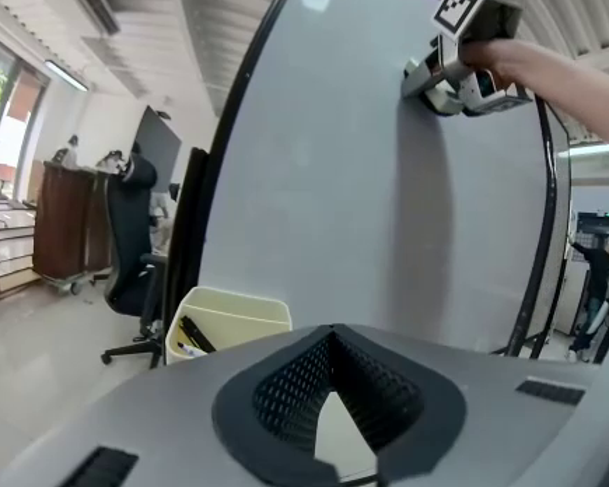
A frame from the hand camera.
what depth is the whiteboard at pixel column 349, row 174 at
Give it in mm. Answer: 277 mm
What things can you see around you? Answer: I can see a whiteboard, a pale yellow bin with pens in it, a black office chair, a brown cabinet on wheels, a person's arm holding a device, and some people in the background.
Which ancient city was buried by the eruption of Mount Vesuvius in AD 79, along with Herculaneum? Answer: Pompeii
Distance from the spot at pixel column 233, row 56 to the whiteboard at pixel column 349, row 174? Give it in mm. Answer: 2868 mm
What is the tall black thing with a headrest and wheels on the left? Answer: An office chair
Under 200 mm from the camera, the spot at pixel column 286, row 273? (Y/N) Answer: N
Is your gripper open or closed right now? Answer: The tips of my gripper's fingers look to be together, so it appears closed.
